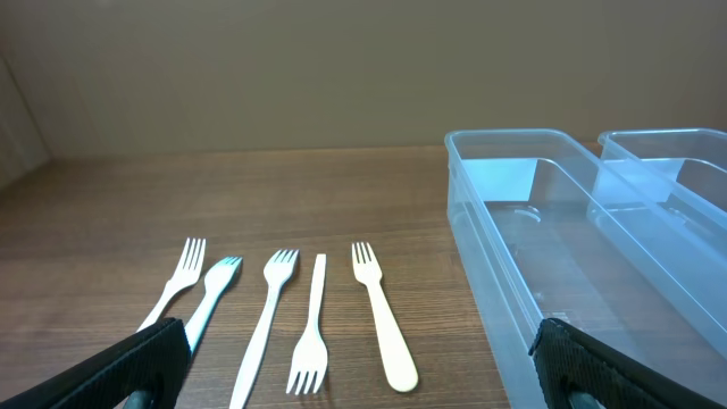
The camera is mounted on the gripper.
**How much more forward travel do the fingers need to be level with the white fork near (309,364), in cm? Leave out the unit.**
12.5

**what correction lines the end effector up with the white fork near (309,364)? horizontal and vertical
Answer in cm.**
left: 4.1; down: 15.6

